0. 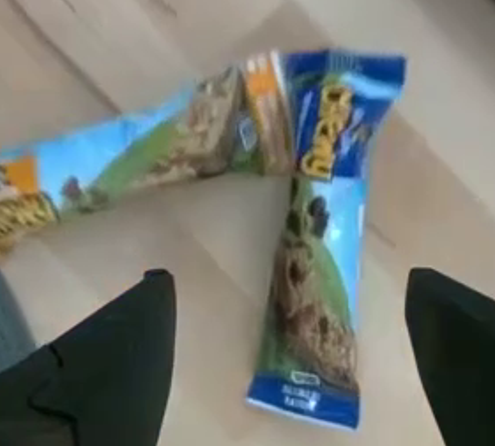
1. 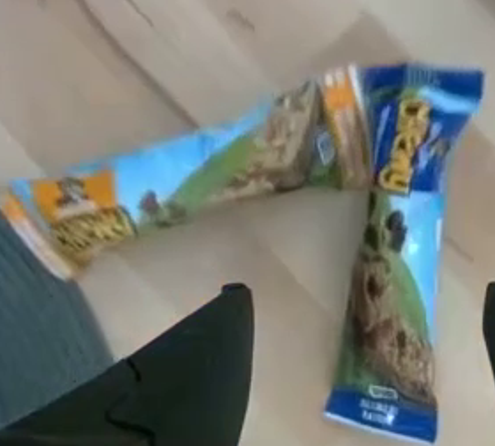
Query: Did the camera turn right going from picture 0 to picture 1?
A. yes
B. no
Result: B.
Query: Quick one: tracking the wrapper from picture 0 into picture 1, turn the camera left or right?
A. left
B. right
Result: B.
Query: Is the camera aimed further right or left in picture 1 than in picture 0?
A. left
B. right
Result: A.
